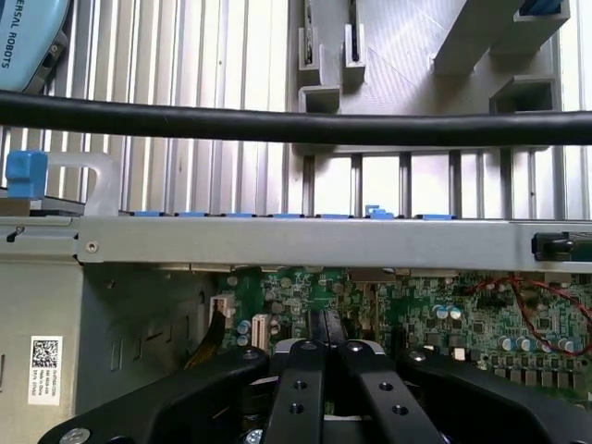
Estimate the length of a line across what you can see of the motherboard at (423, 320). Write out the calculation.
Physical span ≈ 26.9 cm
Edge pixels: (217, 286), (584, 347)
Span in the image = sqrt((584 - 217)^2 + (347 - 286)^2) = 372 px
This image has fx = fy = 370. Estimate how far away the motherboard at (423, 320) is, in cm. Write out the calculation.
Distance from the camera = focal length * physical span / span in the image = 370 * 26.9 / 372 = 26.8 cm
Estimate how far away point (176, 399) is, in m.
0.08
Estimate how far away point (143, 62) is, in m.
0.32
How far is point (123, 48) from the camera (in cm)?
32.5
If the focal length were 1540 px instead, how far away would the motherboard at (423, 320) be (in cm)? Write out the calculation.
Distance from the camera = focal length * physical span / span in the image = 1540 * 26.9 / 372 = 111.4 cm
